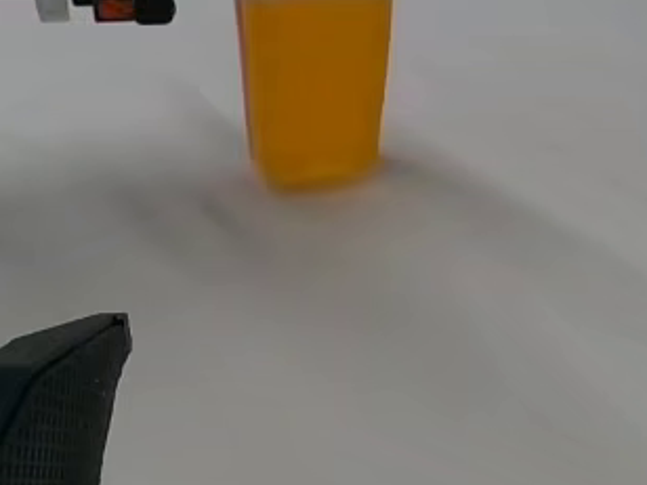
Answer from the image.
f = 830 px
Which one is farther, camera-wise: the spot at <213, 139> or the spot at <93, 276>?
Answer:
The spot at <213, 139> is further.
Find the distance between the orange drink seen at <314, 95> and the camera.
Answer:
0.343 m, roughly.
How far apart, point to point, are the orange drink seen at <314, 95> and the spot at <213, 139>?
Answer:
About 0.077 m apart.
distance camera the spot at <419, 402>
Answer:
It's about 0.257 m away.
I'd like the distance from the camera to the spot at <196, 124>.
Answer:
About 0.414 m.
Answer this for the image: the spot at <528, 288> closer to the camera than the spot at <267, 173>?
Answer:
Yes
